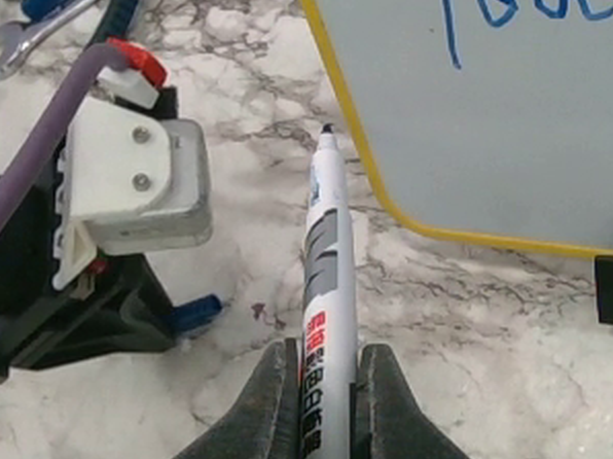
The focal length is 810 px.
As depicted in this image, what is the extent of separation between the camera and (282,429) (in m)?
0.104

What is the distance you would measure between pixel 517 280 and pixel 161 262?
207mm

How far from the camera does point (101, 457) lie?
1.399ft

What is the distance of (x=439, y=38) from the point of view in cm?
28.0

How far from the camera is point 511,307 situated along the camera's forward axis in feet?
1.134

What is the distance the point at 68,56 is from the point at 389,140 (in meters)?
0.341

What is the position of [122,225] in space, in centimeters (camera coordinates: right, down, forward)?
(-6.4, -0.1, 28.8)

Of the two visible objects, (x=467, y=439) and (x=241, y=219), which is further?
(x=241, y=219)

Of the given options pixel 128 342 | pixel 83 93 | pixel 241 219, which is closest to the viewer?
pixel 83 93

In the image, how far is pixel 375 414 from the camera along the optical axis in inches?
4.19

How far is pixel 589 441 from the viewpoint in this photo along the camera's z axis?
0.306 metres

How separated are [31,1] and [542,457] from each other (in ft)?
1.636

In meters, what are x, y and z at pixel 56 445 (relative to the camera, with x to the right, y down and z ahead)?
(-0.135, 0.118, 0.446)

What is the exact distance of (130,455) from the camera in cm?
41.7

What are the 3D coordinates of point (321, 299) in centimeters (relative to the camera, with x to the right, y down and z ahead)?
(0.3, 1.3, 14.9)

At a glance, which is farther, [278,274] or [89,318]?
[278,274]

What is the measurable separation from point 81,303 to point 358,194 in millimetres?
151

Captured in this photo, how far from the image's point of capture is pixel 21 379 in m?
0.480

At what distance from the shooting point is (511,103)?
284 millimetres

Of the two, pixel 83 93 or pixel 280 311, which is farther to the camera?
pixel 280 311

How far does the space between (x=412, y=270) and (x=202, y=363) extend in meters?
0.121

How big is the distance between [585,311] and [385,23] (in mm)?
145

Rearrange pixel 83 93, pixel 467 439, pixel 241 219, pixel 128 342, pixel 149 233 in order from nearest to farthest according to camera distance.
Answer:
1. pixel 83 93
2. pixel 149 233
3. pixel 467 439
4. pixel 128 342
5. pixel 241 219
